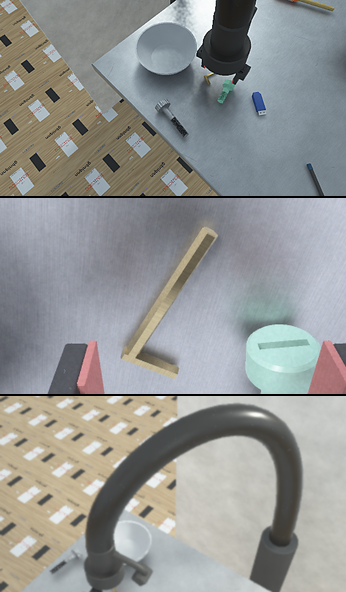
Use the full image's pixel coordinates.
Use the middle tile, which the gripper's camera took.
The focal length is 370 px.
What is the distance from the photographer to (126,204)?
0.10 metres

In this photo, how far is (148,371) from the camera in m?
0.14

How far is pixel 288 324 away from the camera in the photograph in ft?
0.42

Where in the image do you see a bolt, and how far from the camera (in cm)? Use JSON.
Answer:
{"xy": [279, 374], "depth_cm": 10.9}

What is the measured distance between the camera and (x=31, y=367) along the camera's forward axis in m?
0.13

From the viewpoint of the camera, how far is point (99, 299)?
11.9cm

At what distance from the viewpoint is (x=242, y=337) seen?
5.09 inches

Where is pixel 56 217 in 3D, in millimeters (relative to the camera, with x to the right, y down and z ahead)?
(-33, -22, 103)

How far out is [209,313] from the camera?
12.3 centimetres

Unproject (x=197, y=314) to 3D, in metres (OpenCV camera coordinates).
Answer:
(0.008, 0.006, 0.123)

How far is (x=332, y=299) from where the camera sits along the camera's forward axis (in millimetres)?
122

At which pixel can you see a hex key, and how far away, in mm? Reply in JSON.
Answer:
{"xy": [164, 304], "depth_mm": 115}
